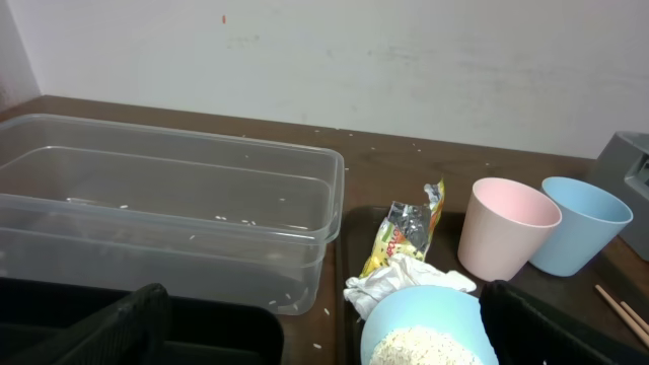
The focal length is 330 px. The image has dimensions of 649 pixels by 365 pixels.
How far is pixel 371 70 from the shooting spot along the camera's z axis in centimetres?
55.5

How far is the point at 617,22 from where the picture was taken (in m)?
0.497

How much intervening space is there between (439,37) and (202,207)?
0.439 metres

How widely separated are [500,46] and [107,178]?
0.583 m

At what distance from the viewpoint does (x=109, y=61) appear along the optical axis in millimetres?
575

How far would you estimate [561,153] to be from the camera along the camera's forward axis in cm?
61.2

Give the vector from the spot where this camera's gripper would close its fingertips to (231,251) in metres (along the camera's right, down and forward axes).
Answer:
(-0.066, 0.014, 0.134)

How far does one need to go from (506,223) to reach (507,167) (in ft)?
1.058

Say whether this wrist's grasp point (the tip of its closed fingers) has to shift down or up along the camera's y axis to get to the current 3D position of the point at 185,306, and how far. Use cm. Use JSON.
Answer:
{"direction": "down", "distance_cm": 5.2}

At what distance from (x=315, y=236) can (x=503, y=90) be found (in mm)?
498

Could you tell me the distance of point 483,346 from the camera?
0.237 metres

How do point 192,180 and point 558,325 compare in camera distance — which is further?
point 192,180

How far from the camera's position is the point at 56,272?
26.2 centimetres

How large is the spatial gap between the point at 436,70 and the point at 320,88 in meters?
0.197

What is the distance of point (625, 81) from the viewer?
1.769 feet

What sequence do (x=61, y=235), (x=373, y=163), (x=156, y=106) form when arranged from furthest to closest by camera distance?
(x=156, y=106), (x=373, y=163), (x=61, y=235)

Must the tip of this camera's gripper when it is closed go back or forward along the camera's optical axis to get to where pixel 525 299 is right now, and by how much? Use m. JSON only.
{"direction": "back", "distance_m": 0.018}

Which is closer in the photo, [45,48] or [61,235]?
[61,235]

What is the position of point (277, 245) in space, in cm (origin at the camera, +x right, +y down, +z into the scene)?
(-3.4, 4.3, 22.4)

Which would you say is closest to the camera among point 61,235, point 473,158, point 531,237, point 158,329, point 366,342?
point 158,329

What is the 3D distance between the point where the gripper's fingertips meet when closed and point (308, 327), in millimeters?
187

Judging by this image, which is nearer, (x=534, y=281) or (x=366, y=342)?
(x=366, y=342)

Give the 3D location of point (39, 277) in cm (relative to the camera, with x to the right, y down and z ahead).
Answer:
(-23.7, 7.7, 26.8)

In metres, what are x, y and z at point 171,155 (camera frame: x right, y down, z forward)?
(-0.158, -0.028, 0.334)

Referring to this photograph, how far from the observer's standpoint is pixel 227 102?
0.600m

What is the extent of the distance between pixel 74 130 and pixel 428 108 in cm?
50.9

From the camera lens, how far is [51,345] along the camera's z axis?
0.060 meters
